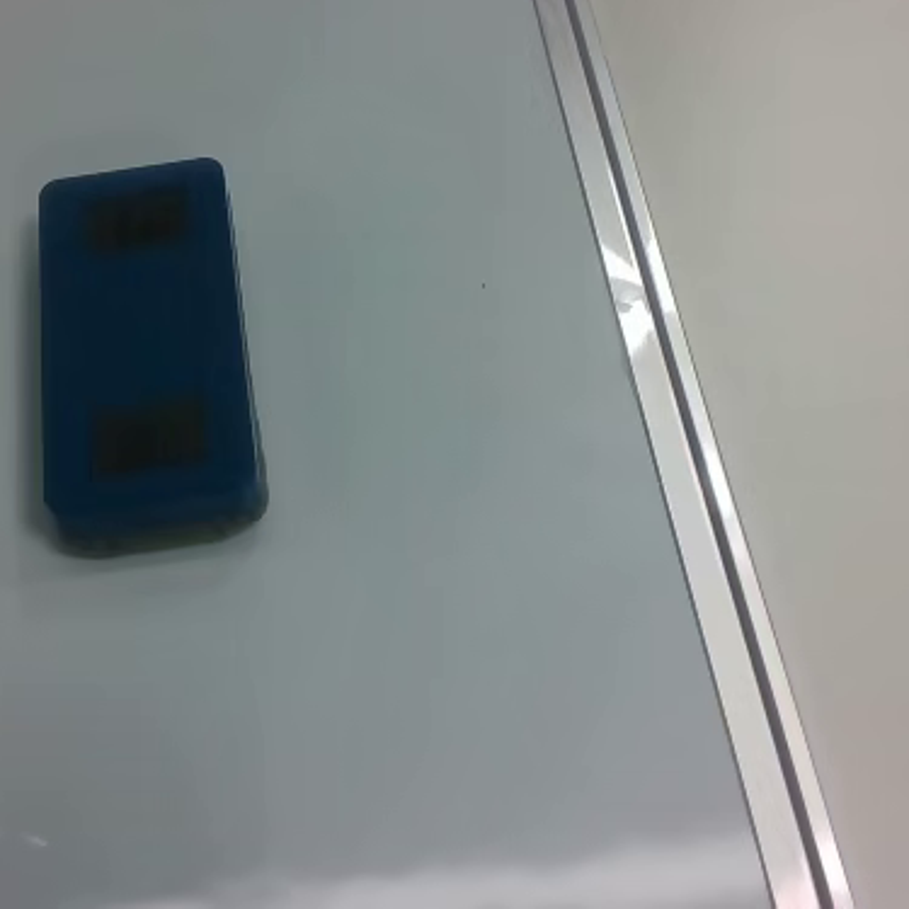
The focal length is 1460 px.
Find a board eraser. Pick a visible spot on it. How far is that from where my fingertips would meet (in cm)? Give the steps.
Where the fingertips would meet: pixel (342, 711), depth ≈ 12.0 cm
Board eraser: pixel (153, 461), depth ≈ 37.8 cm
Ahead = object depth - fingertip depth = 37.8 - 12.0 = 25.8 cm
Right of the fingertips ≈ -3.9 cm
Down from the fingertips ≈ 0.2 cm
Straight-line distance = √(ahead² + right² + down²) = √(25.8² + (-3.9)² + 0.2²) = 26.1 cm
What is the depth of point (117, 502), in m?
0.373
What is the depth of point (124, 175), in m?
0.437
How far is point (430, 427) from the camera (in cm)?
40.5
